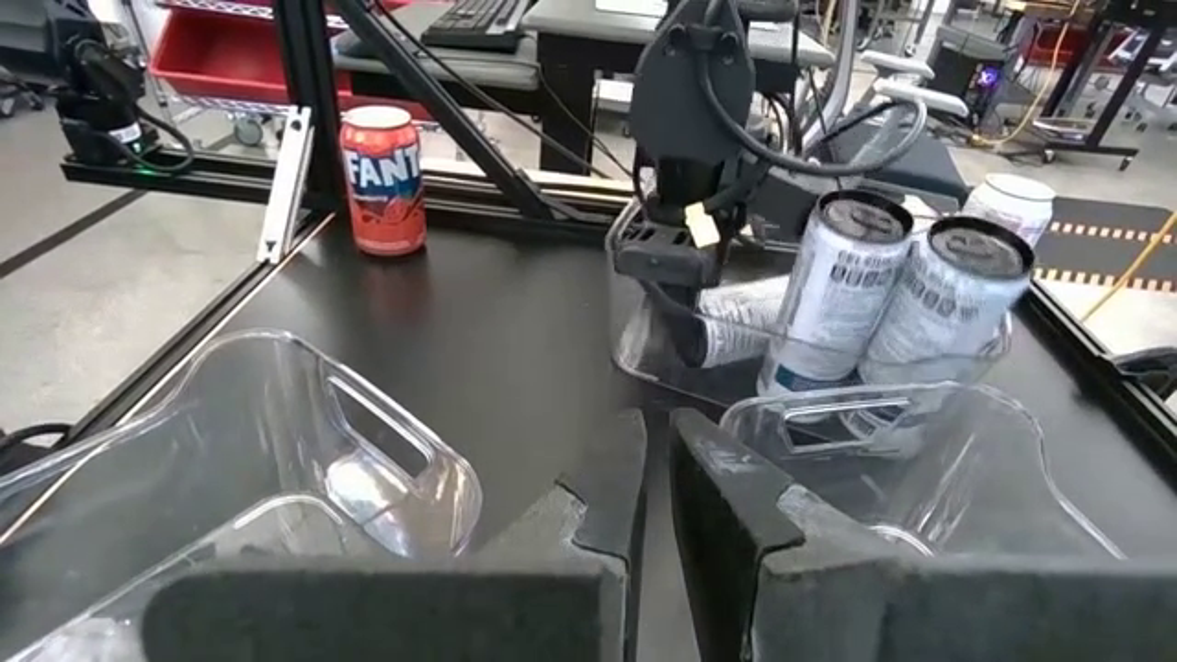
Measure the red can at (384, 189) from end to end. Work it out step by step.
Actual size ≈ 12.7 cm
Edges: (376, 107), (391, 254)
Size in pixels = sqrt((391 - 376)^2 + (254 - 107)^2) = 148 px
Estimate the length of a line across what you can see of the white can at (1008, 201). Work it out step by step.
Actual size ≈ 6.5 cm
Edges: (978, 187), (1050, 220)
Size in pixels = sqrt((1050 - 978)^2 + (220 - 187)^2) = 79 px
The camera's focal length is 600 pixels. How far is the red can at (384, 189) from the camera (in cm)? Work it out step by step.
Distance from the camera = focal length * actual size / size in pixels = 600 * 12.7 / 148 = 51.5 cm
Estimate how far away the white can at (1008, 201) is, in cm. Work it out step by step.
Distance from the camera = focal length * actual size / size in pixels = 600 * 6.5 / 79 = 49.4 cm
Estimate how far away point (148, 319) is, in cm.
185.6
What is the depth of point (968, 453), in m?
0.33
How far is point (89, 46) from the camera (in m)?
0.56
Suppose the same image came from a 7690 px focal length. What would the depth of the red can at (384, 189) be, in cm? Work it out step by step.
Distance from the camera = focal length * actual size / size in pixels = 7690 * 12.7 / 148 = 659.9 cm
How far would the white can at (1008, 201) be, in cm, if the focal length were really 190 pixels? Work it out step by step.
Distance from the camera = focal length * actual size / size in pixels = 190 * 6.5 / 79 = 15.6 cm
